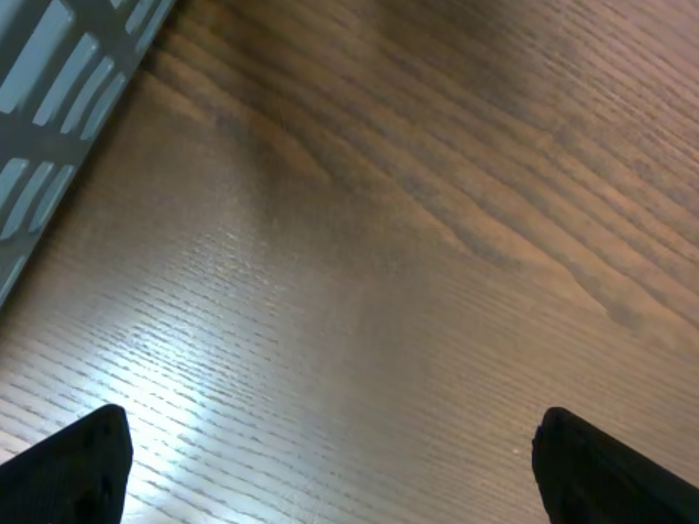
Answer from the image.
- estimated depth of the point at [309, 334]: 23.7 centimetres
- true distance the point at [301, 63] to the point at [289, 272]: 9.7 centimetres
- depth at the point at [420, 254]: 24.3 centimetres
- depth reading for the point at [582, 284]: 25.8 centimetres
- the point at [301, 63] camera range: 22.6 centimetres
